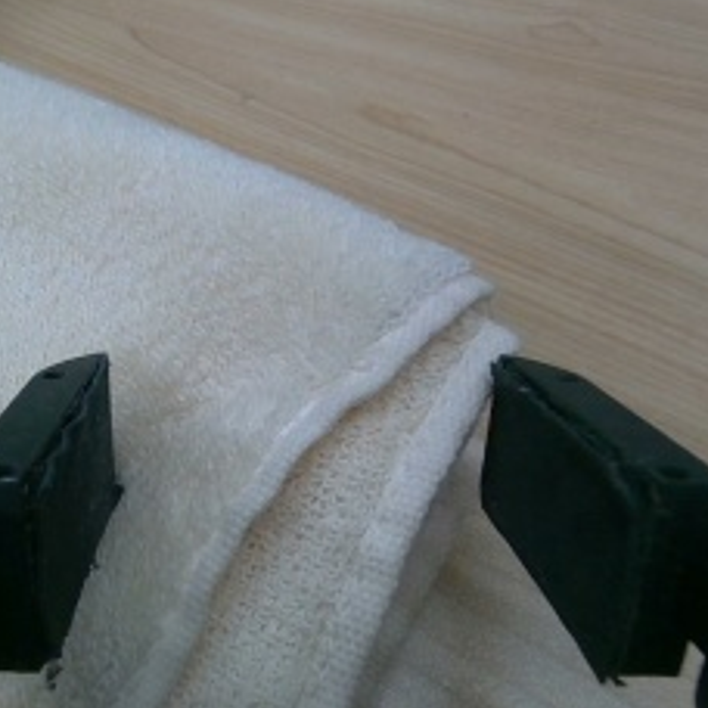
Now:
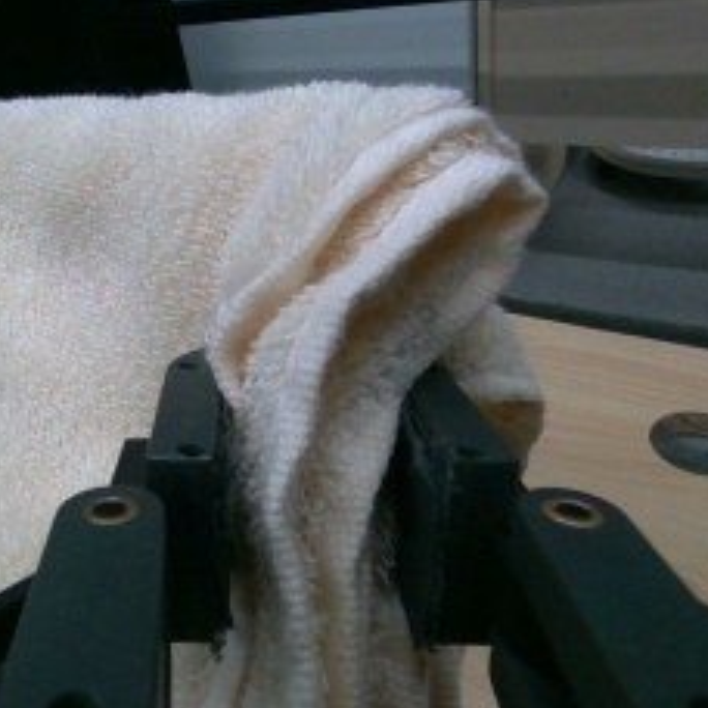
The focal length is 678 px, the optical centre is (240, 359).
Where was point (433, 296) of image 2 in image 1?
moved
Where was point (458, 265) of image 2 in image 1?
moved
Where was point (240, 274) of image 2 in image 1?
moved
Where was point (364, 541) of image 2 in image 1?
moved
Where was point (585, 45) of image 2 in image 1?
out of view
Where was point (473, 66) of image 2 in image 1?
out of view
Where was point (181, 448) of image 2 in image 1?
on the gripper
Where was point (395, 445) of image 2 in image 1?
on the gripper
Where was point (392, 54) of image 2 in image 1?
out of view
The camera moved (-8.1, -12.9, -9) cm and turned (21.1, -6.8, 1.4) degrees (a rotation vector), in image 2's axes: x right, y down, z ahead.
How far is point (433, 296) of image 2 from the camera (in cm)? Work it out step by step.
Same point in image 1: it moved, so can't triangulate
Estimated depth ≈ 8.3 cm
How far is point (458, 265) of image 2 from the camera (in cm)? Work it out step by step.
Same point in image 1: it moved, so can't triangulate
Estimated depth ≈ 8.3 cm
